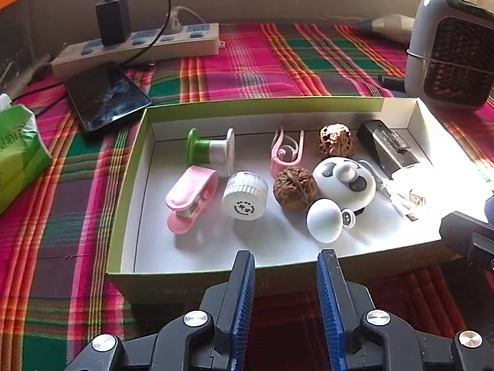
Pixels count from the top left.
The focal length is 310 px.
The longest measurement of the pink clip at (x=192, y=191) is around 0.05 meters.
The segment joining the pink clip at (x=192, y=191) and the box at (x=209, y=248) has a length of 0.04 meters.
